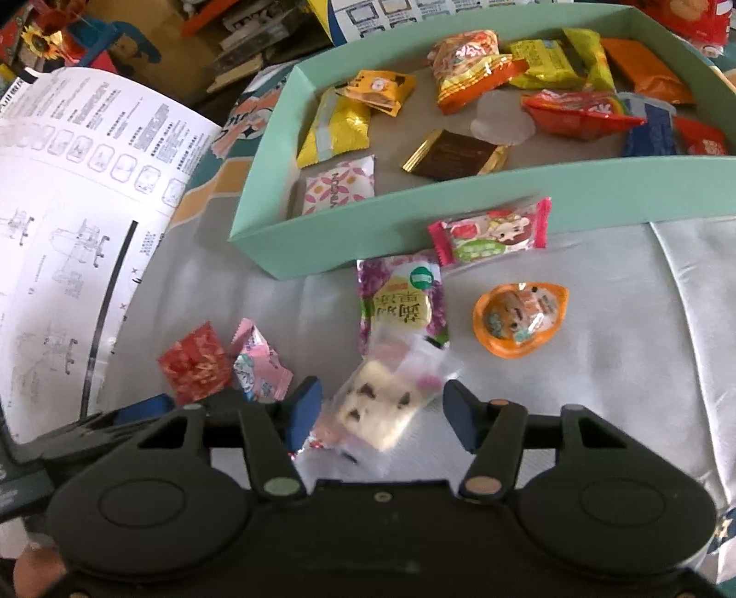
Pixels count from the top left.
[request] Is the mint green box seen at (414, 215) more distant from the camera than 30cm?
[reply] Nope.
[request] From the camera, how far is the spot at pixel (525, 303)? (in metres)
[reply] 0.162m.
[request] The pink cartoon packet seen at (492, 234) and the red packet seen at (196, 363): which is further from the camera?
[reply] The red packet.
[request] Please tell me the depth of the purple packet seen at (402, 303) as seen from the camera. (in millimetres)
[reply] 194mm.
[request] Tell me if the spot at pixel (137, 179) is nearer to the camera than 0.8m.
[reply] Yep.
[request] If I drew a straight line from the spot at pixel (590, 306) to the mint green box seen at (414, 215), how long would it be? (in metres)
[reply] 0.110m.
